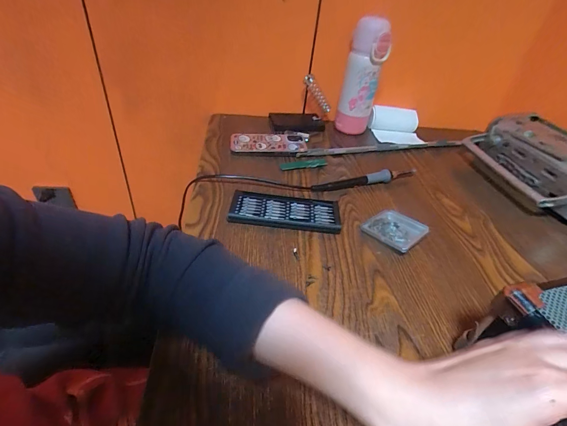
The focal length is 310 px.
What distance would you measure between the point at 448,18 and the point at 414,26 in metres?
0.075

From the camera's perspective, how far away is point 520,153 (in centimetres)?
52.8

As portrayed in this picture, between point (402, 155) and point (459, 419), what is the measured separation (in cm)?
50.7

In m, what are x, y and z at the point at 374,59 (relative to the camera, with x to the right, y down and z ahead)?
(0.151, -0.256, 0.520)

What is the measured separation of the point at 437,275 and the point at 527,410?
263 millimetres

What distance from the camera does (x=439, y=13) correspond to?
1.606 feet

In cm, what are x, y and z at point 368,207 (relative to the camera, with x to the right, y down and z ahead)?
(13.1, -0.8, 48.2)

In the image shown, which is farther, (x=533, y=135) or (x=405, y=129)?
(x=405, y=129)

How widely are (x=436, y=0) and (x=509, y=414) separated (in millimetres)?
529

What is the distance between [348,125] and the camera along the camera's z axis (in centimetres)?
64.3

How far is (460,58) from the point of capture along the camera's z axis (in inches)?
23.77

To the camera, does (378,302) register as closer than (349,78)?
Yes

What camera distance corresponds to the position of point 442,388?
0.549ft

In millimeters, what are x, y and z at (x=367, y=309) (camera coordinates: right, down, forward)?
(90, 104, 336)

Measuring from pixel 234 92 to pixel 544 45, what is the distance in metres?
0.658

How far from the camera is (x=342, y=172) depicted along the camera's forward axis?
557 millimetres

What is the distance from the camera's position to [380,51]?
1.669ft

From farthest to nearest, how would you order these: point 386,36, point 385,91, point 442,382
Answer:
point 385,91 → point 386,36 → point 442,382

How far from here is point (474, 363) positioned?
17.0 centimetres

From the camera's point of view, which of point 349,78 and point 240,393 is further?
point 349,78

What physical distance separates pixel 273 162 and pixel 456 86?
440 millimetres

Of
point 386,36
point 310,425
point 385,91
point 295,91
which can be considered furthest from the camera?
point 295,91

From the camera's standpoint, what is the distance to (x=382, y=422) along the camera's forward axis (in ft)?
0.565
